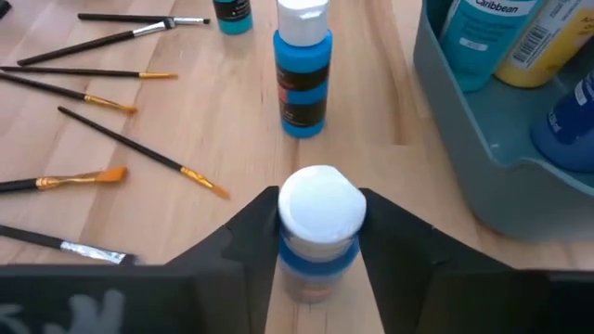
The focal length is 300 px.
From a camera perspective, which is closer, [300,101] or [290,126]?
[300,101]

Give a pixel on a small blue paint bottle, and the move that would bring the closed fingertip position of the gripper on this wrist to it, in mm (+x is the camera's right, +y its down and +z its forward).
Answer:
[320,227], offset (-3, -1, -22)

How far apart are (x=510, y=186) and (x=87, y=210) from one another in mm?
249

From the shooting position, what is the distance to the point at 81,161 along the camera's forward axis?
0.220m

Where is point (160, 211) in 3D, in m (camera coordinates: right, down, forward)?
(-0.089, 0.029, 0.198)

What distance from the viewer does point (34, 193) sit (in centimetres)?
20.7

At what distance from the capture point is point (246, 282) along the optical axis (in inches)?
2.46

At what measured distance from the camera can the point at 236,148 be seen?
0.727 ft

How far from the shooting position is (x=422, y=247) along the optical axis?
64 millimetres

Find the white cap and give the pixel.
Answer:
(320, 203)

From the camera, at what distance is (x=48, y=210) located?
0.200 meters

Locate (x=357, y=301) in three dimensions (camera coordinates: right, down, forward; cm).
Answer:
(3.5, 7.4, 16.7)

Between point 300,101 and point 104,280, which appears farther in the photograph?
point 300,101

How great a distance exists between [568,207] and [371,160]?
0.110 m

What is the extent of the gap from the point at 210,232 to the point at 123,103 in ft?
0.466

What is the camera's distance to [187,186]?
0.207 metres

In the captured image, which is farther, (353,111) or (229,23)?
(229,23)

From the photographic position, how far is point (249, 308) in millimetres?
66

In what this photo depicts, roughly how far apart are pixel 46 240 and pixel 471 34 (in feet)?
1.004
